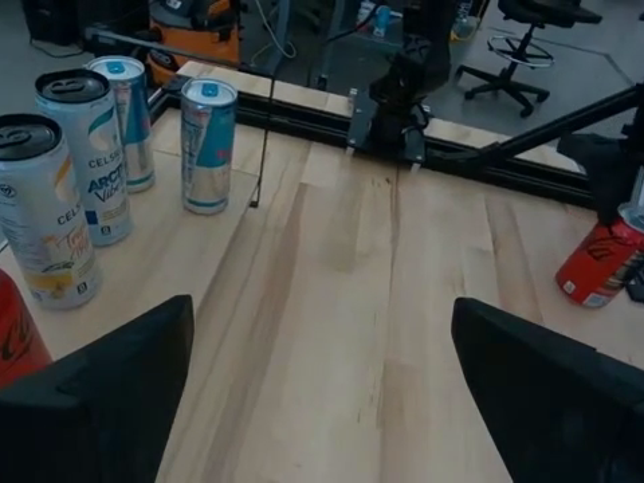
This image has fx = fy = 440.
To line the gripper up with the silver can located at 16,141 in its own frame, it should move 7.4 inches left and 0.9 inches up.
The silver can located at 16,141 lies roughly 10.4 inches from the fingertips.
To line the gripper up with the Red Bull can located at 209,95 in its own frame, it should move 3.5 inches left and 1.9 inches up.
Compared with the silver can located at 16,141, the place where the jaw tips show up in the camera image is lower.
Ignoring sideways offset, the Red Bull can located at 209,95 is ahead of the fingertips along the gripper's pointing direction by 12.8 inches.
